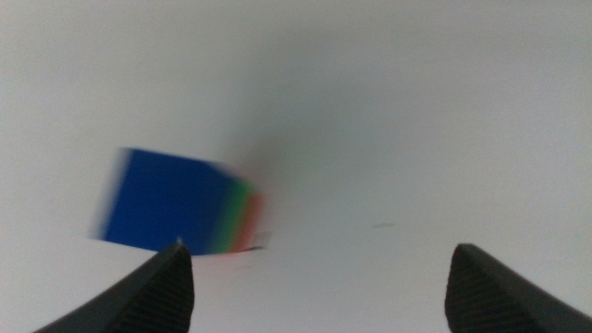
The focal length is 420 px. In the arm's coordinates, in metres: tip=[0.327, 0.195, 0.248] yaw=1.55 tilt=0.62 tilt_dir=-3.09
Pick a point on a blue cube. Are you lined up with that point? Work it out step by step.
Blue cube: pixel (166, 200)
Going straight down, the gripper lands at: (318, 284)
Offset right in the picture ≈ -0.085 m
Offset up in the picture ≈ 0.045 m
Picture right, in the arm's axes = (cos(yaw), sin(yaw)) = (cos(1.55), sin(1.55)) = (0.021, 1.000)
Picture up, in the arm's axes = (-sin(yaw), cos(yaw)) = (-1.000, 0.021)
Move = offset right × picture right + offset up × picture up = -0.085 × (0.021, 1.000) + 0.045 × (-1.000, 0.021) = (-0.047, -0.084) m
Goal = tip + move = (0.327, 0.195) + (-0.047, -0.084) = (0.280, 0.111) m
Distance to move = √((-0.047)² + (-0.084)²) = 0.096 m
Lined up (within 0.02 m)? 0.096 ≥ 0.02, so no
